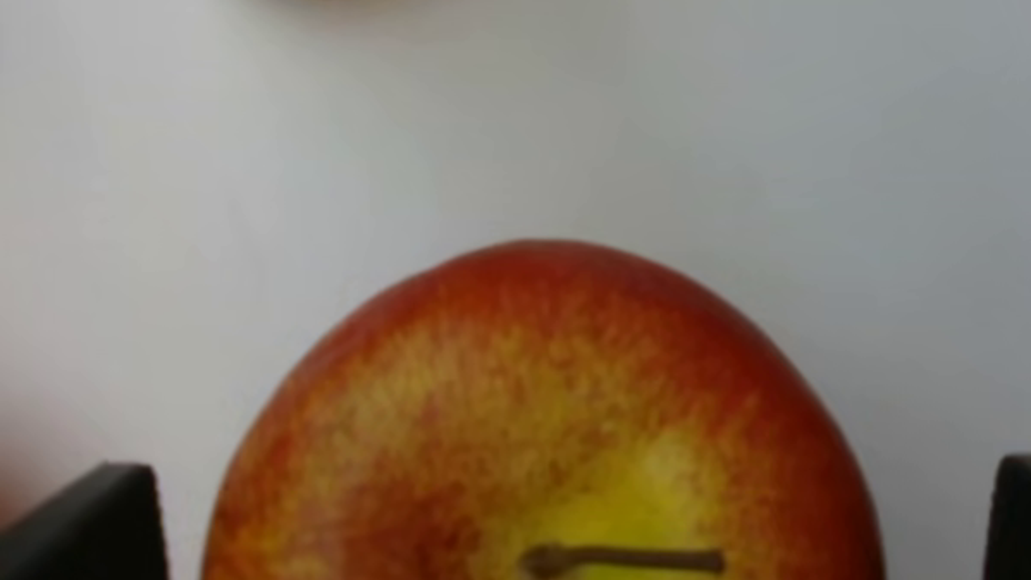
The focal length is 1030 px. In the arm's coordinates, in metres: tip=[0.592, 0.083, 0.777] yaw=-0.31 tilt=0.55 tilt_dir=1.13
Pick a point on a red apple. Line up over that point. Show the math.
Red apple: pixel (541, 468)
Going straight down, the gripper lands at: (586, 515)
Error right in the picture ≈ -0.006 m
Error up in the picture ≈ 0.006 m
Picture right, in the arm's axes = (cos(yaw), sin(yaw)) = (cos(-0.31), sin(-0.31)) = (0.952, -0.305)
Picture up, in the arm's axes = (-sin(yaw), cos(yaw)) = (0.305, 0.952)
Move = error right × picture right + error up × picture up = -0.006 × (0.952, -0.305) + 0.006 × (0.305, 0.952) = (-0.004, 0.008) m
Target = tip + move = (0.592, 0.083) + (-0.004, 0.008) = (0.588, 0.091) m
Length of the move = √((-0.004)² + 0.008²) = 0.009 m
Lined up already (within 0.02 m)? 0.009 < 0.02, so yes
